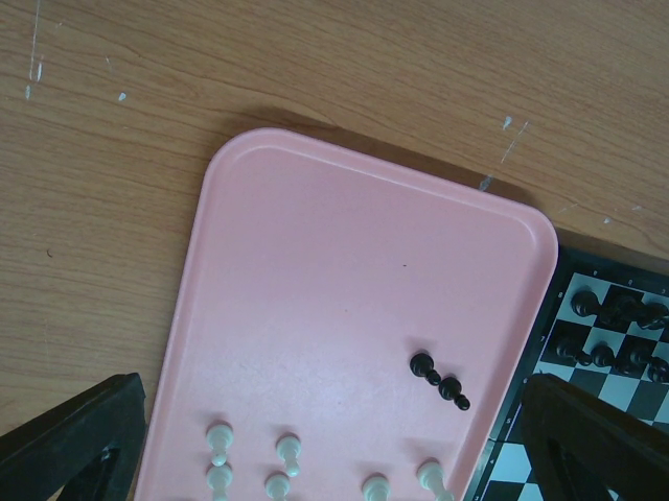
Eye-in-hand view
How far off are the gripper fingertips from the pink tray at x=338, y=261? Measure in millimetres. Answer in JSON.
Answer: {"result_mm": 148}
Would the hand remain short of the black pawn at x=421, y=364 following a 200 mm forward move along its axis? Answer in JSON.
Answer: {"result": false}
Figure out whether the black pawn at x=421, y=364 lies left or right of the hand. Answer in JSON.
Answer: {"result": "right"}
